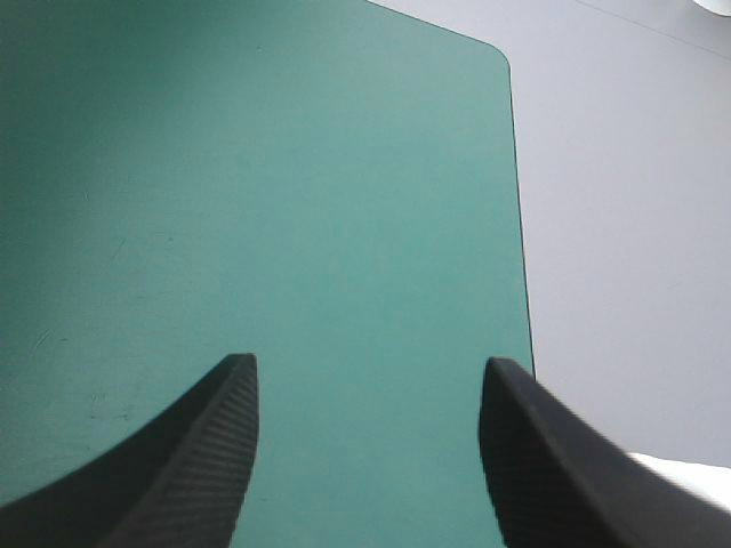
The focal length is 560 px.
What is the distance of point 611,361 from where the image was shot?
55.9 centimetres

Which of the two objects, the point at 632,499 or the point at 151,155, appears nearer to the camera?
the point at 632,499

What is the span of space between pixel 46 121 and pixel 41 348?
19.5 cm

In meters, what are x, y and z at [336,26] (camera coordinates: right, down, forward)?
(-0.032, -0.253, 0.649)

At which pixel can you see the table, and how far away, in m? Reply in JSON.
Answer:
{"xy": [497, 57], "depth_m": 0.731}

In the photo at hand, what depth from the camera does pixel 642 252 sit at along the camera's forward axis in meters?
0.650

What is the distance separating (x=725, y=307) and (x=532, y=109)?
1.055 ft

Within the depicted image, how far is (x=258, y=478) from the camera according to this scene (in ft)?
1.300

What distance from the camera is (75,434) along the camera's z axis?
37.1 cm

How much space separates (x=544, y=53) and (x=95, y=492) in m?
0.814

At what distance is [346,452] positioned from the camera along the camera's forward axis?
0.425 m

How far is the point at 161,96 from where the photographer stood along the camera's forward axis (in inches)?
20.52

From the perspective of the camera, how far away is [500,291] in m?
0.551

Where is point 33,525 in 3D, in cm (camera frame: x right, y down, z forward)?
(-3.6, 3.0, 6.1)

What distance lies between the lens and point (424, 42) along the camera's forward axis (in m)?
0.692

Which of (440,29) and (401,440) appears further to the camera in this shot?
(440,29)

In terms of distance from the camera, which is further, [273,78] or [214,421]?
[273,78]

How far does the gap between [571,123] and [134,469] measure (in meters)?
0.734
